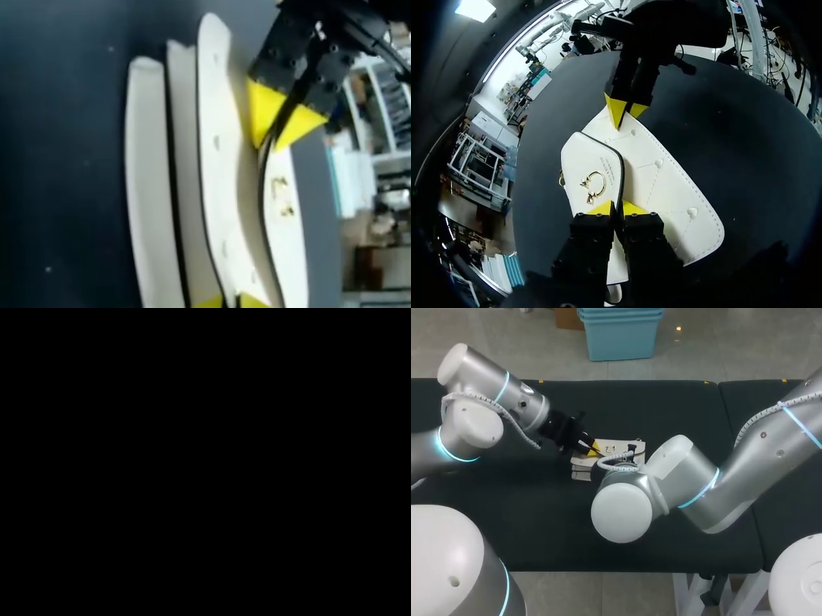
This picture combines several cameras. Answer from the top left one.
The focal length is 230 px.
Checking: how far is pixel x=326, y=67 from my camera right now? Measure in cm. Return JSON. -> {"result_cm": 11.6}
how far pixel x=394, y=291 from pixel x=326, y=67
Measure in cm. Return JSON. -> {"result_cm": 340.7}
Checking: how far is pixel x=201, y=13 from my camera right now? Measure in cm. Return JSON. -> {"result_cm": 23.1}
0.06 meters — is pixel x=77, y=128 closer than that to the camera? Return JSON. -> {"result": false}
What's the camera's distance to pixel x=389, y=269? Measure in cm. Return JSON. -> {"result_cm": 291.0}
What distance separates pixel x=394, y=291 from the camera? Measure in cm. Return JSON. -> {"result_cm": 186.2}
